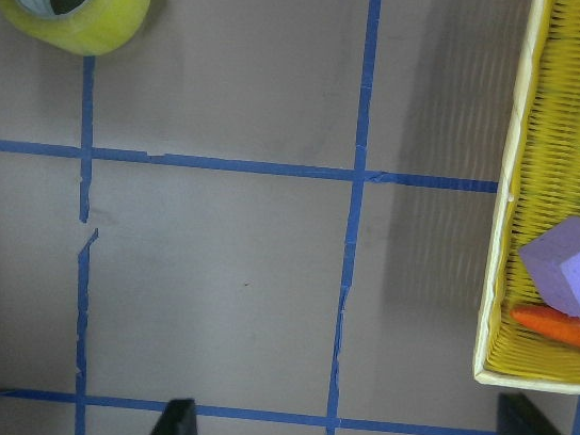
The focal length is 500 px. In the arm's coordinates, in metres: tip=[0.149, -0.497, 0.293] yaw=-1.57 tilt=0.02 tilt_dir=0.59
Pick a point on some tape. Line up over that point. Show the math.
Tape: pixel (85, 14)
Where the gripper would land: (326, 264)
Error right in the image ≈ -0.178 m
Error up in the image ≈ 0.205 m
Image right, in the arm's axes = (cos(yaw), sin(yaw)) = (cos(-1.57), sin(-1.57)) = (0.001, -1.000)
Image up, in the arm's axes = (-sin(yaw), cos(yaw)) = (1.000, 0.001)
Move = error right × image right + error up × image up = -0.178 × (0.001, -1.000) + 0.205 × (1.000, 0.001) = (0.205, 0.178) m
New position = tip + move = (0.149, -0.497) + (0.205, 0.178) = (0.354, -0.319) m
Distance to move = √(0.205² + 0.178²) = 0.271 m
Lined up to begin with (within 0.02 m)? 0.271 ≥ 0.02, so no
